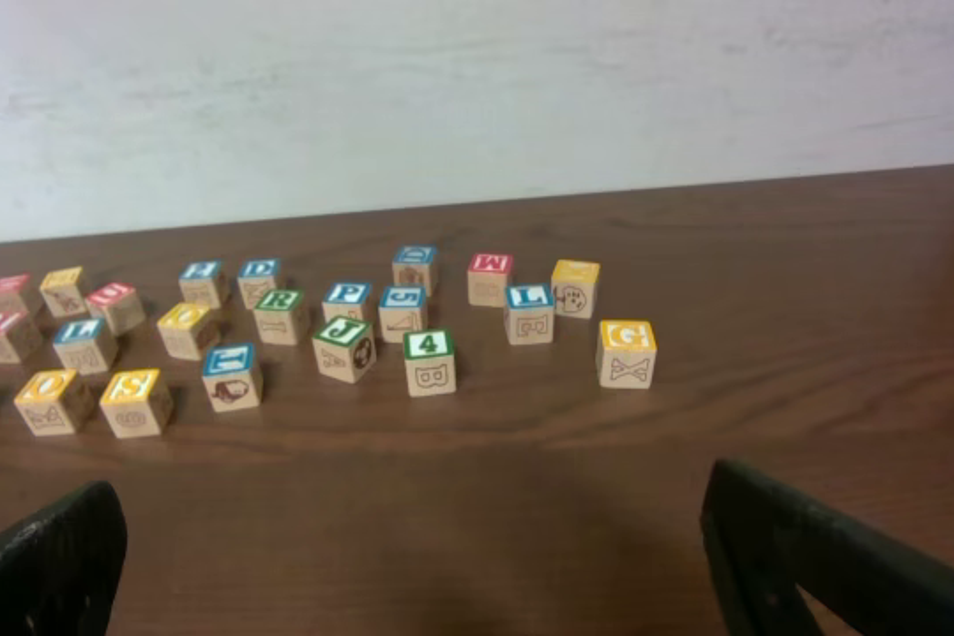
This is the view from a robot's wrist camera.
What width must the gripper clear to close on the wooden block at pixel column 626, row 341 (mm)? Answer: 33 millimeters.
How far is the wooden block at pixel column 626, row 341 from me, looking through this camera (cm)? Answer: 34.1 centimeters.
